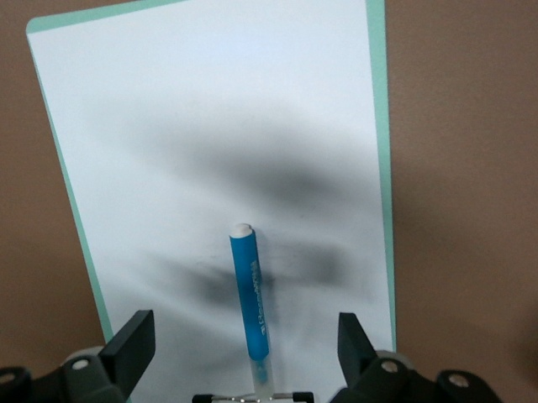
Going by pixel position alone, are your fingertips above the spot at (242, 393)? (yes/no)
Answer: Yes
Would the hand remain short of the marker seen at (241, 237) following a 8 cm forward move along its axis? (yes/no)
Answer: No
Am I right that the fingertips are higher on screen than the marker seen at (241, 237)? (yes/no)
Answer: No
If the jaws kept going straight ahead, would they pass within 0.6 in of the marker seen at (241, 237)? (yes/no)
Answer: No
